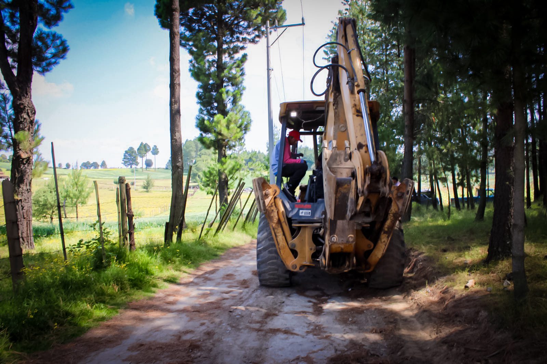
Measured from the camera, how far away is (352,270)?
5664 mm

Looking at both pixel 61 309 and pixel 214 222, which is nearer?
pixel 61 309

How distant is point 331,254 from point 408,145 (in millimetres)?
7251

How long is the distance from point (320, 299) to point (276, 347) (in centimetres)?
193

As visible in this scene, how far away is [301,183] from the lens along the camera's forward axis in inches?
310

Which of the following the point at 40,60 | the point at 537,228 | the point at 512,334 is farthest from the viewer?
the point at 40,60

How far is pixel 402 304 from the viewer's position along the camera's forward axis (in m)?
4.98

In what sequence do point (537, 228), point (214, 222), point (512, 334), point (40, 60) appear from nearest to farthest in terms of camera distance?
point (512, 334) → point (537, 228) → point (40, 60) → point (214, 222)

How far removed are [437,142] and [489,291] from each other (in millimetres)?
10411

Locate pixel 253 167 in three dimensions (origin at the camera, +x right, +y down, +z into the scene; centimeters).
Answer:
(-113, -82, 2119)

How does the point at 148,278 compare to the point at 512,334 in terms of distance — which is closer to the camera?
the point at 512,334

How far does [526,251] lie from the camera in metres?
5.26

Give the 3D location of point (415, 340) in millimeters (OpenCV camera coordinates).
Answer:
(1444, 1615, 3750)

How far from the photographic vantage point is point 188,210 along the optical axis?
53.2m

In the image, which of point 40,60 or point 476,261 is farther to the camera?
point 40,60

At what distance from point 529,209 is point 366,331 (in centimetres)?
805

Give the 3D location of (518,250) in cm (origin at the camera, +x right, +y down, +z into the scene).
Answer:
(251, 70, 378)

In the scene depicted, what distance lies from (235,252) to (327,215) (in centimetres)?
638

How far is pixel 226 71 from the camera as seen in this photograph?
19.1 metres

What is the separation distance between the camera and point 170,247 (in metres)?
8.28

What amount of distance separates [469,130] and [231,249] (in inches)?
344

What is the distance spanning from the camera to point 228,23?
64.1 ft

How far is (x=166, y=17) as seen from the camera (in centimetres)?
1155
